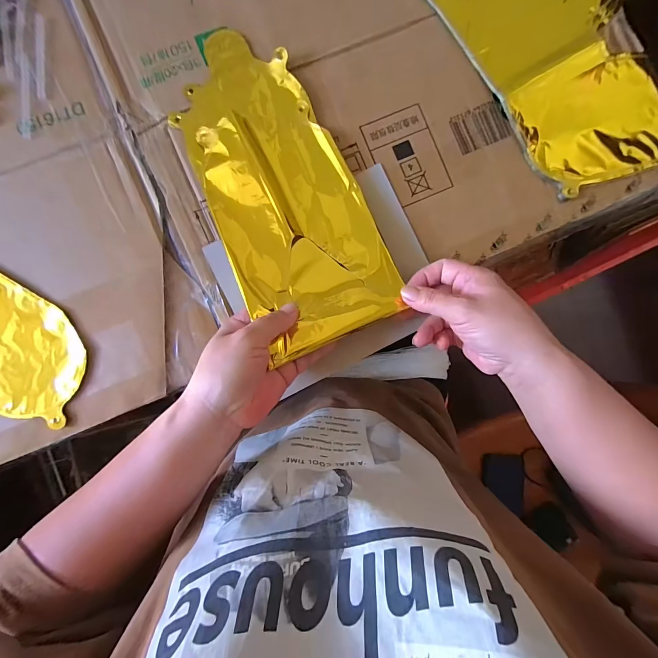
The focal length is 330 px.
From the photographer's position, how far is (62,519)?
0.233 metres

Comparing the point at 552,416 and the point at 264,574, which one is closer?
the point at 264,574

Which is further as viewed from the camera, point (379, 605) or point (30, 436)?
point (30, 436)

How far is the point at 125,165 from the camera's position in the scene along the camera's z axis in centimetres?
31.8

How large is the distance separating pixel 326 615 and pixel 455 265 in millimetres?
262

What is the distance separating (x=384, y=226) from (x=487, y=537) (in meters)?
0.263

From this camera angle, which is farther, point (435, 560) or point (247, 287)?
point (247, 287)

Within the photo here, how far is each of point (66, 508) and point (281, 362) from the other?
7.23 inches

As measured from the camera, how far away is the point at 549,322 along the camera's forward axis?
1.460 metres

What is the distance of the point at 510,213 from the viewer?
336mm

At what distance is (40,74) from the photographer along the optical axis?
322mm

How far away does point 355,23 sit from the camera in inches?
13.23

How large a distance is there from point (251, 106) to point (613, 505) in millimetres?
451

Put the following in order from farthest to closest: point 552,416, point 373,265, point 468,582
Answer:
point 373,265, point 552,416, point 468,582

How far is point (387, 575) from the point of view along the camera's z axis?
0.585ft

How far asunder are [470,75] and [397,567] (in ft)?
1.403

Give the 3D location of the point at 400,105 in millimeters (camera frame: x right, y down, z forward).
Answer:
(71, -224, 331)

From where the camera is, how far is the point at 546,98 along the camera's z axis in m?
0.332

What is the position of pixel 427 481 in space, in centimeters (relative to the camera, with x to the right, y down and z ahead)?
(8.0, 12.4, 26.9)

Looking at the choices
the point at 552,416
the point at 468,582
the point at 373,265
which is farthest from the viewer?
the point at 373,265

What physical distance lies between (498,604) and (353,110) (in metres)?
0.393

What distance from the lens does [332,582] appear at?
184 mm

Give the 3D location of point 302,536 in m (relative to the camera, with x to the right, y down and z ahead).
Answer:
(-0.016, 0.124, 0.197)
